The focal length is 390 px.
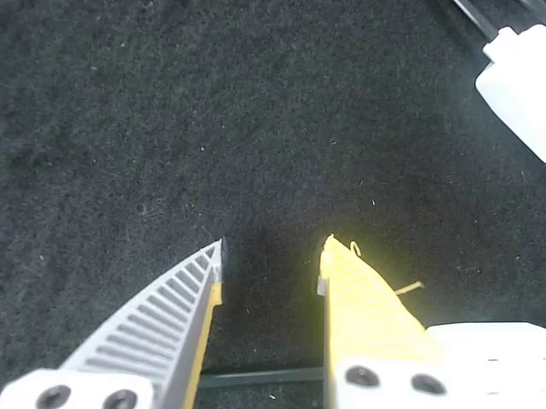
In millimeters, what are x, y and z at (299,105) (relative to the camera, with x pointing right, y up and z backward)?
(14, 35, -145)

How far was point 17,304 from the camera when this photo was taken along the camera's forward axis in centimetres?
12.9

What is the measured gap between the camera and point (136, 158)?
135 mm

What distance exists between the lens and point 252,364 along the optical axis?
14.2 cm

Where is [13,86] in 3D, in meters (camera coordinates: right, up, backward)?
(-0.083, 0.037, -0.129)

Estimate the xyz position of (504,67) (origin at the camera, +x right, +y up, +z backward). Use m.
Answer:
(0.086, 0.047, -0.139)

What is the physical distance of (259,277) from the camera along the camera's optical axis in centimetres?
14.3

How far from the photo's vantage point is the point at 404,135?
0.498 feet

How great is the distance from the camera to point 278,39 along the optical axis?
14.3cm

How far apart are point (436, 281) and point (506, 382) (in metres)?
0.04

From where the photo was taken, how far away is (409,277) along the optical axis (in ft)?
0.50

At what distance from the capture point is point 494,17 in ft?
0.52

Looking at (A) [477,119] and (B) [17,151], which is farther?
(A) [477,119]

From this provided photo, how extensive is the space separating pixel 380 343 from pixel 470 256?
9.1cm

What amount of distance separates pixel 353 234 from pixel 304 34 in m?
0.08

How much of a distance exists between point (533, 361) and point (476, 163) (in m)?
0.08

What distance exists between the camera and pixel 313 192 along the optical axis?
0.15 m

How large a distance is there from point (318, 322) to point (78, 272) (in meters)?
0.09

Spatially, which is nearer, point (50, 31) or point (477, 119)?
point (50, 31)

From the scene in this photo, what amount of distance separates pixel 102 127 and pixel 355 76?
9.4 centimetres
